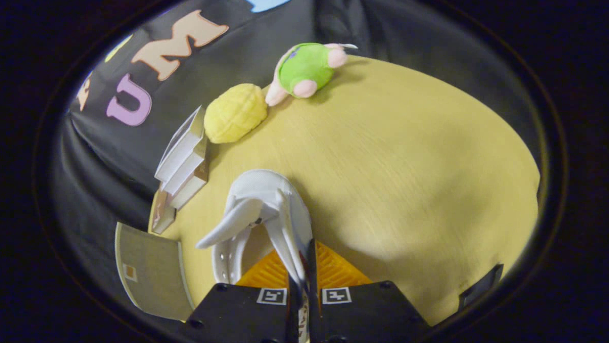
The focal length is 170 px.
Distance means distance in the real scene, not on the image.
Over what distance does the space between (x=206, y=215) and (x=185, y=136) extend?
199 mm

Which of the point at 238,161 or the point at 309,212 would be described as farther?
the point at 238,161

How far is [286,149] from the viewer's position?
26.4 centimetres

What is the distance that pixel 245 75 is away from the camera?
0.556 meters

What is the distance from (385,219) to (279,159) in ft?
0.598

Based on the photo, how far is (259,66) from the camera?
1.748ft

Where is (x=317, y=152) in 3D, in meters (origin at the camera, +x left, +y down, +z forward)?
(-0.017, -0.030, 0.229)

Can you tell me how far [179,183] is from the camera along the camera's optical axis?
33.6 centimetres

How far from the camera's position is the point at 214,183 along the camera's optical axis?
0.327 meters

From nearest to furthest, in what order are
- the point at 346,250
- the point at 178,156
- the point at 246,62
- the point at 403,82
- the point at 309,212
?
the point at 346,250 < the point at 309,212 < the point at 403,82 < the point at 178,156 < the point at 246,62

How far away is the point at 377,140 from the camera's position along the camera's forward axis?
0.192 m

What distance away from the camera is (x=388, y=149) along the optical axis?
0.179 m

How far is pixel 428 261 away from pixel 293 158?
226mm

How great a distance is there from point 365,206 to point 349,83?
0.919ft

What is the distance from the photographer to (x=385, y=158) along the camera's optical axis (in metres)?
0.175

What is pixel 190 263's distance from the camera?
236 millimetres

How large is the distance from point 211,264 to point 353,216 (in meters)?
0.253

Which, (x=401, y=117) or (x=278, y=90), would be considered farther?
(x=278, y=90)

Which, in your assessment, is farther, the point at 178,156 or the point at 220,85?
the point at 220,85

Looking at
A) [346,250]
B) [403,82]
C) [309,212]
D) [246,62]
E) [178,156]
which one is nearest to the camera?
[346,250]

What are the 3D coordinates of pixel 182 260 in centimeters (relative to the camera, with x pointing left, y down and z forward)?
(27.9, 22.6, 24.8)

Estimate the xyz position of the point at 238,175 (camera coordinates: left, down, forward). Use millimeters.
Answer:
(123, 7, 295)

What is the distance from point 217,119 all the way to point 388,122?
0.310m
